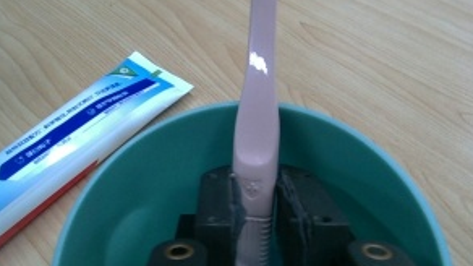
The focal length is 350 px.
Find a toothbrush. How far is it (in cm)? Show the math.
Pixel: (256, 124)
Opposite edges: (233, 173), (275, 175)
Apparent span = sqrt((275 - 233)**2 + (175 - 173)**2) = 42 px
Physical span ~ 1.1 cm
Distance = focal length * physical span / apparent span = 350 * 1.1 / 42 = 9.2 cm
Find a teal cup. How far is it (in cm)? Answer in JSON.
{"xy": [138, 195], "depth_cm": 10.8}
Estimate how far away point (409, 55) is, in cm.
23.4
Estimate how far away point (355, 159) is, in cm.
9.7
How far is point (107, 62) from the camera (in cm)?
26.3
